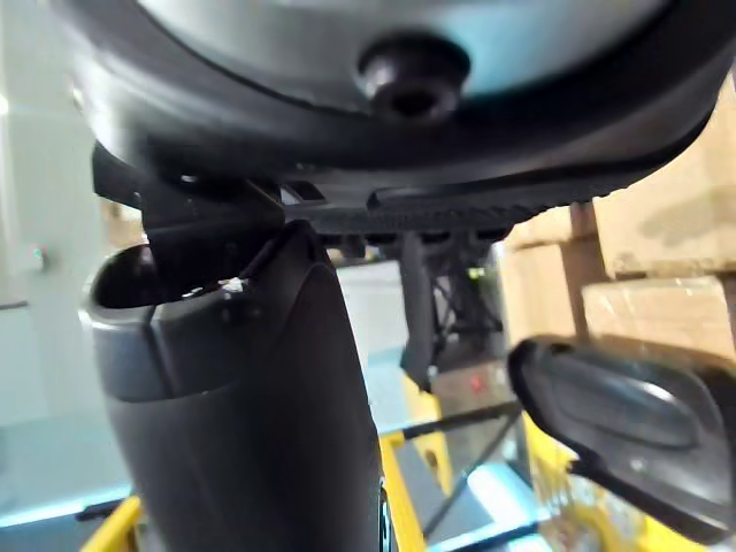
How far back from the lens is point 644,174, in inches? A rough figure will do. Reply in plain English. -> The distance between the lens and point 644,174 is 3 in.
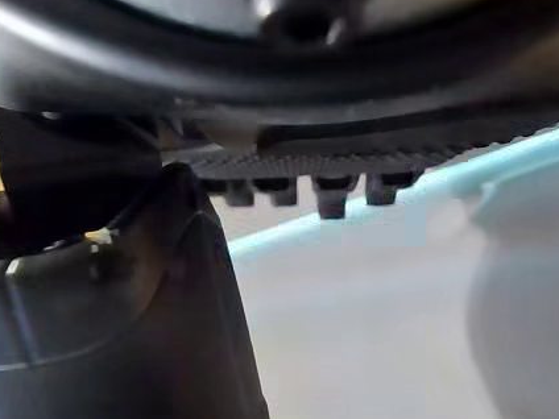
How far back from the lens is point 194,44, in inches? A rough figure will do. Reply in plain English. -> The distance between the lens and point 194,44 is 2 in.
